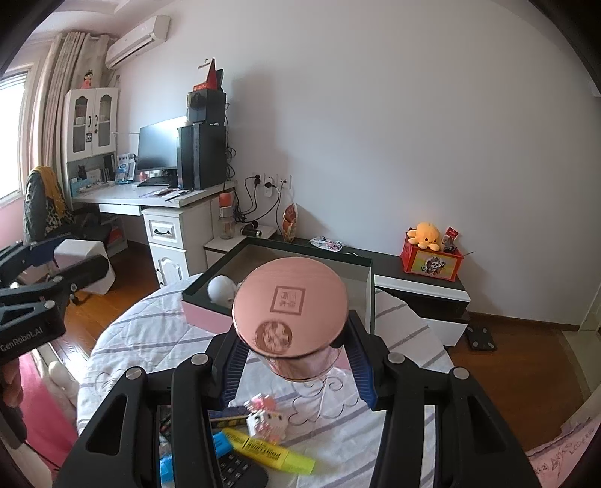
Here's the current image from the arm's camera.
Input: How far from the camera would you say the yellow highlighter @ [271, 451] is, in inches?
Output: 6.5 in
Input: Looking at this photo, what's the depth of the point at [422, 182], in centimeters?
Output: 110.0 cm
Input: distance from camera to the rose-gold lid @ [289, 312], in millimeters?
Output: 89 mm
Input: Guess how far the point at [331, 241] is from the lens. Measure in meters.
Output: 1.377 m
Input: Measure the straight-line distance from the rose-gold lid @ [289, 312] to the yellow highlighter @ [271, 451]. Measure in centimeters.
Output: 18.3 cm
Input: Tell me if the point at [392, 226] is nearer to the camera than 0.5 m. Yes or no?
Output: no
